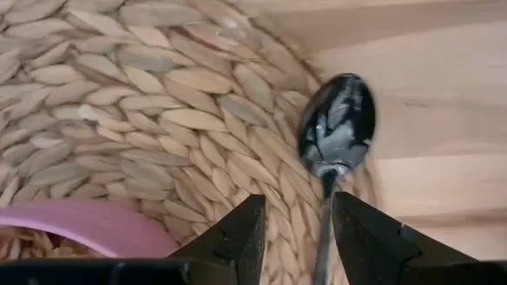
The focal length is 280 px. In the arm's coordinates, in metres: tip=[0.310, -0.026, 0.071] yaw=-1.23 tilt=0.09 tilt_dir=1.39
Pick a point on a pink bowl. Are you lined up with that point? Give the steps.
Pink bowl: pixel (110, 228)
Where the gripper would land: (301, 153)
Offset right in the picture ~ -0.091 m
Offset up in the picture ~ -0.025 m
Picture right, in the arm's axes = (cos(yaw), sin(yaw)) = (cos(-1.23), sin(-1.23)) = (0.334, -0.942)
Picture up, in the arm's axes = (-sin(yaw), cos(yaw)) = (0.942, 0.334)
Move = offset right * picture right + offset up * picture up = -0.091 * (0.334, -0.942) + (-0.025) * (0.942, 0.334) = (-0.054, 0.077) m
Target = tip + move = (0.310, -0.026) + (-0.054, 0.077) = (0.256, 0.051) m
Distance to move = sqrt((-0.054)**2 + 0.077**2) = 0.094 m
Lined up (within 0.02 m)? 0.094 >= 0.02, so no
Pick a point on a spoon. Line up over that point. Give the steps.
Spoon: pixel (339, 120)
Where the gripper would land: (301, 153)
Offset right in the picture ~ 0.019 m
Offset up in the picture ~ 0.020 m
Picture right, in the arm's axes = (cos(yaw), sin(yaw)) = (cos(-1.23), sin(-1.23)) = (0.334, -0.942)
Picture up, in the arm's axes = (-sin(yaw), cos(yaw)) = (0.942, 0.334)
Move = offset right * picture right + offset up * picture up = 0.019 * (0.334, -0.942) + 0.020 * (0.942, 0.334) = (0.025, -0.011) m
Target = tip + move = (0.310, -0.026) + (0.025, -0.011) = (0.335, -0.037) m
Distance to move = sqrt(0.025**2 + (-0.011)**2) = 0.027 m
Already lined up (within 0.02 m)? 0.027 >= 0.02, so no
